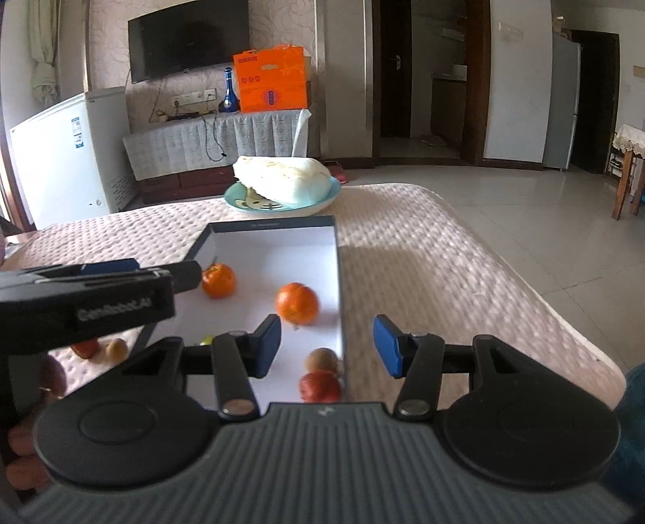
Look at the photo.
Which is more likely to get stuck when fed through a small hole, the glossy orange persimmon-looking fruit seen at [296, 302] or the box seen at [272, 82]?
The box.
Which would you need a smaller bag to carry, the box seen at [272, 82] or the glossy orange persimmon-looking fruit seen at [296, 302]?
The glossy orange persimmon-looking fruit.
